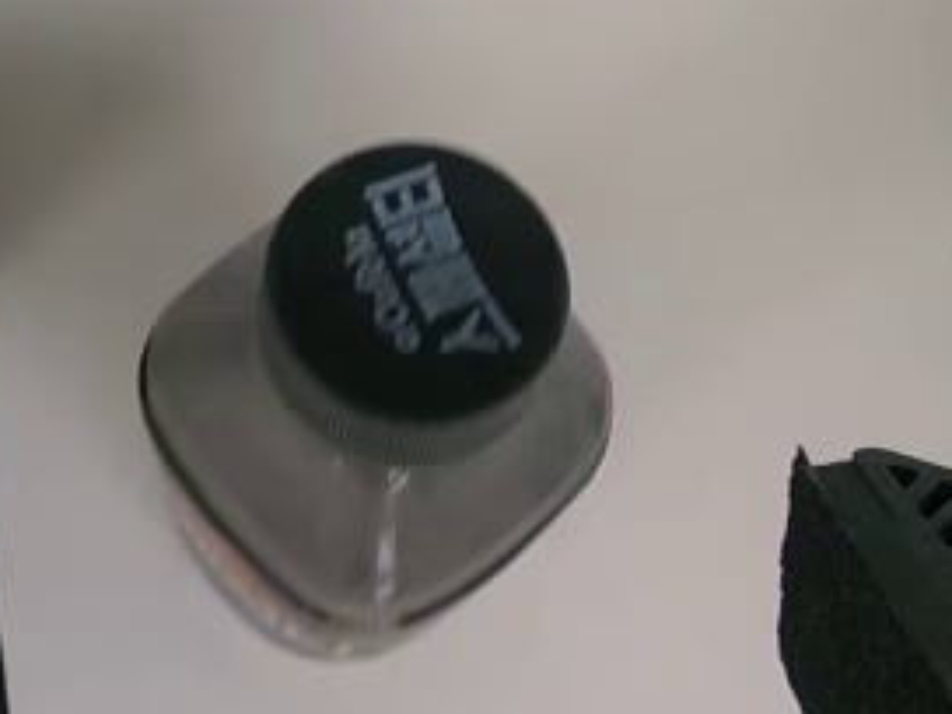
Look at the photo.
1. What gripper opening do I need for the black cap at pixel <414, 271>?
A. 1.9 cm B. 3.9 cm C. 0.9 cm D. 7.8 cm
B
2. Give me the direct distance from the black cap at pixel <414, 271> to the bottle at pixel <376, 393>. In cm, please.
1.7 cm
3. What is the distance between the camera and the bottle at pixel <376, 393>?
A. 29.7 cm B. 16.9 cm
B
